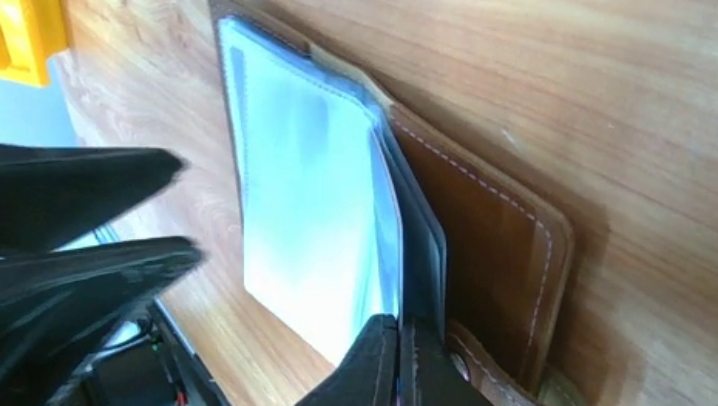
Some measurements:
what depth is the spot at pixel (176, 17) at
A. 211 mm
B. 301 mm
B. 301 mm
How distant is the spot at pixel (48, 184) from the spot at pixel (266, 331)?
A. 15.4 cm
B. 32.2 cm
A. 15.4 cm
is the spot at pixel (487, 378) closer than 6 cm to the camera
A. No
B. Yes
A. No
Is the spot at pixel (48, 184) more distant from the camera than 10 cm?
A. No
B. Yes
B. Yes
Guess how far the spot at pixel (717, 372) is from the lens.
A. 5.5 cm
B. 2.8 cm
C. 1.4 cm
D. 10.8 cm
D. 10.8 cm
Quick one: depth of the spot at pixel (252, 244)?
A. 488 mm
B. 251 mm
B. 251 mm
